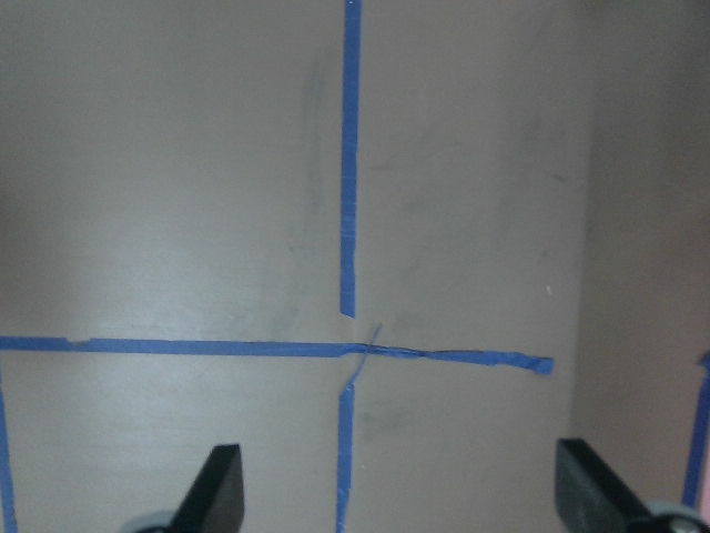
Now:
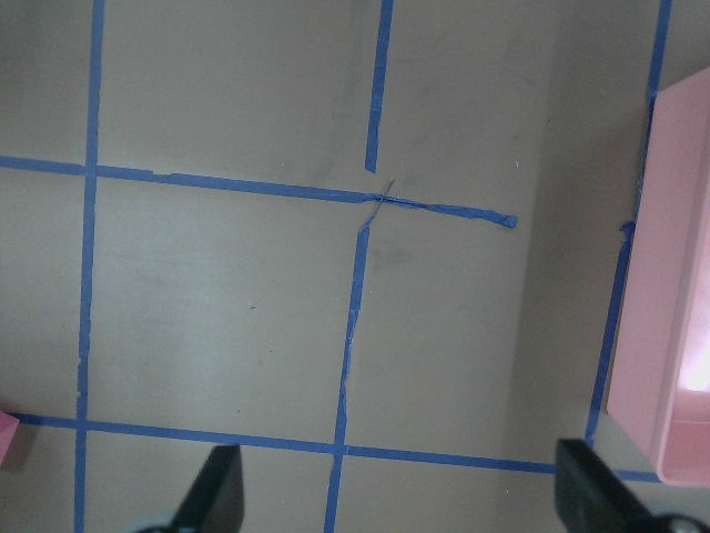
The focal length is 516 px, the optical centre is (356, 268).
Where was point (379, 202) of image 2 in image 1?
[364, 354]
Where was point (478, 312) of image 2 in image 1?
[510, 482]
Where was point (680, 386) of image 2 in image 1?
out of view
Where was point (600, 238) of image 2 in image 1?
[672, 377]
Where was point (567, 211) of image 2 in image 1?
[623, 346]
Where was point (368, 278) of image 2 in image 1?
[359, 449]
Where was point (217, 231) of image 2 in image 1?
[157, 405]
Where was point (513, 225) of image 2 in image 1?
[548, 370]
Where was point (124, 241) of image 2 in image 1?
[43, 425]
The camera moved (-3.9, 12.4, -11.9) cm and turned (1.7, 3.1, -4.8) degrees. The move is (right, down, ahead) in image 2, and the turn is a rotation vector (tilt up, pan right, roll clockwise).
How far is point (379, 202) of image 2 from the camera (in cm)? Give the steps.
Same point in image 1: (364, 354)
Lens distortion: small
With the camera's turn undone = (364, 354) rotated by (-1.7, -3.1, 4.8) degrees = (328, 369)
Disparity in y = 369 − 202 = 167 px
Pixels from centre = 369 − 268 = 101 px
Depth = (focal length × move down − pixels from centre × move ahead) ÷ disparity = (516 × 12.4 − 101 × (-11.9)) ÷ 167 = (6398.4 − (-1201.9)) ÷ 167 = 7600.3 ÷ 167 = 45.5 cm
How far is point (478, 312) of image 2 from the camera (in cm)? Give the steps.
Same point in image 1: (510, 482)
Lens distortion: small
With the camera's turn undone = (510, 482) rotated by (-1.7, -3.1, 4.8) degrees = (463, 508)
Disparity in y = 508 − 312 = 196 px
Pixels from centre = 508 − 268 = 240 px
Depth = (focal length × move down − pixels from centre × move ahead) ÷ disparity = (516 × 12.4 − 240 × (-11.9)) ÷ 196 = (6398.4 − (-2856)) ÷ 196 = 9254.4 ÷ 196 = 47.2 cm
